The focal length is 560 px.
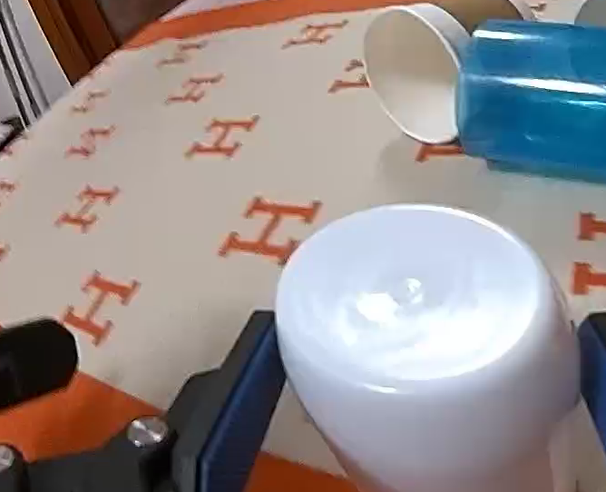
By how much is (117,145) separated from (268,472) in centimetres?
33.0

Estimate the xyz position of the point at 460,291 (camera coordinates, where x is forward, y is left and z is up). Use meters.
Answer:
(0.098, -0.028, -0.009)

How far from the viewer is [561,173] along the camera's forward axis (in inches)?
8.79

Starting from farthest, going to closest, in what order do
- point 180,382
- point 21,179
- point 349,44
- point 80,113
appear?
point 80,113 > point 21,179 > point 349,44 > point 180,382

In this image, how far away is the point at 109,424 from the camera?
0.749 feet

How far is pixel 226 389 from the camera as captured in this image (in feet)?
0.311

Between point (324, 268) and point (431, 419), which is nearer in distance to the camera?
point (431, 419)

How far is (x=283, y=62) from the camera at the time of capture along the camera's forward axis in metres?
0.431

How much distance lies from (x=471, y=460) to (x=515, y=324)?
0.025m

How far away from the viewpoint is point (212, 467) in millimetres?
80

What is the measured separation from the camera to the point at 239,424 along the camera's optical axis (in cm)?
9.3

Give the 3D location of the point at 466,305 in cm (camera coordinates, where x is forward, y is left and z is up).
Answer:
(9.5, -2.9, -1.1)

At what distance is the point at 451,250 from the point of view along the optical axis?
4.19 inches

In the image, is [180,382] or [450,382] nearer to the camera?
[450,382]

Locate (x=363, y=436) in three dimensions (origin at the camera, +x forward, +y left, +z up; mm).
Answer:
(93, -9, -33)

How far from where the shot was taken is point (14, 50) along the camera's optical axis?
4.345ft

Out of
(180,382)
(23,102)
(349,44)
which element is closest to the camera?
(180,382)

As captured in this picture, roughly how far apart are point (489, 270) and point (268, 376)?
4.7 centimetres

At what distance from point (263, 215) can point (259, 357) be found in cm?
19.0

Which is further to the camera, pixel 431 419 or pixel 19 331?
pixel 19 331

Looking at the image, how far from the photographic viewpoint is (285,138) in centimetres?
34.2

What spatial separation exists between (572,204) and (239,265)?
0.157 metres

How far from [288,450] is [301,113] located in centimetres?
23.0
